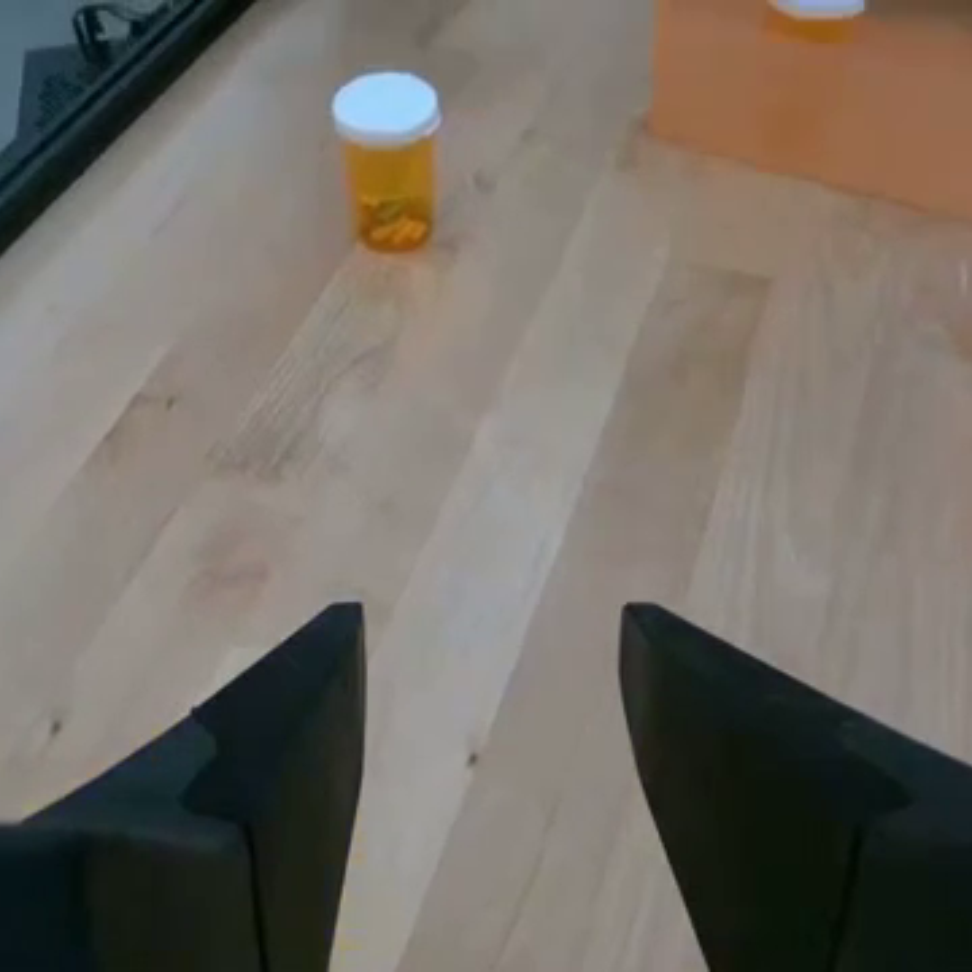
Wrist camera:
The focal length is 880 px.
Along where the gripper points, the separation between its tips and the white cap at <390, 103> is 303 millimetres.
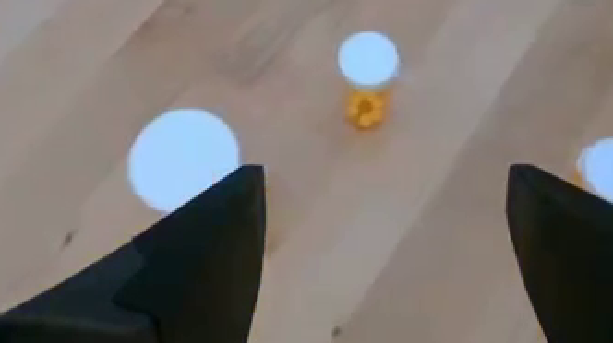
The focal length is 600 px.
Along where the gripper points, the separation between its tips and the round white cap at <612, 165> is 117 millimetres.
